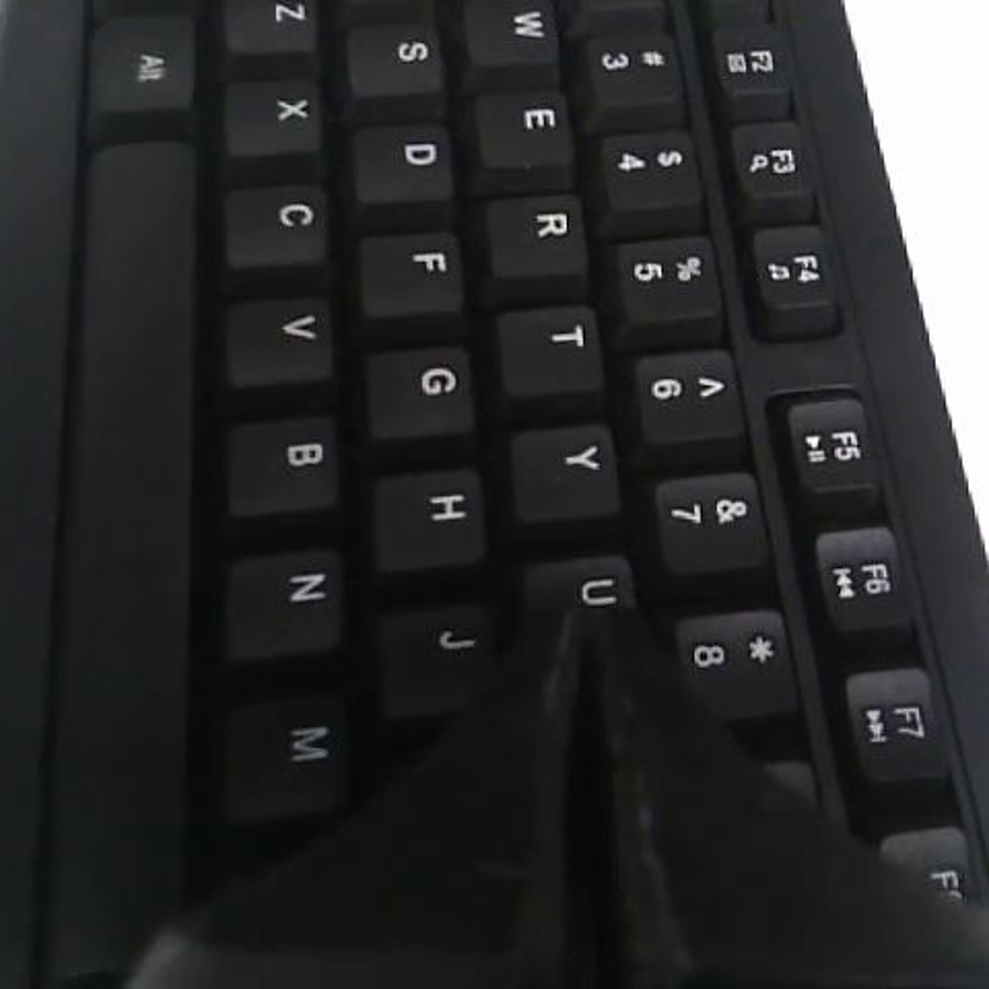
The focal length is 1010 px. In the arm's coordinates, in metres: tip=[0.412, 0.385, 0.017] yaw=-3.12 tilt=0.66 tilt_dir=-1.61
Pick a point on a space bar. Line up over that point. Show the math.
Space bar: pixel (122, 664)
Going straight down, the gripper lands at: (579, 740)
Error right in the image: about -0.057 m
Error up in the image: about 0.009 m
Image right, in the arm's axes = (cos(yaw), sin(yaw)) = (cos(-3.12), sin(-3.12)) = (-1.000, -0.022)
Image up, in the arm's axes = (-sin(yaw), cos(yaw)) = (0.022, -1.000)
Move = error right * image right + error up * image up = -0.057 * (-1.000, -0.022) + 0.009 * (0.022, -1.000) = (0.057, -0.008) m
New position = tip + move = (0.412, 0.385) + (0.057, -0.008) = (0.469, 0.377) m
Distance to move = sqrt(0.057^2 + (-0.008)^2) = 0.058 m
Lined up before moving (within 0.02 m)? 0.058 >= 0.02, so no
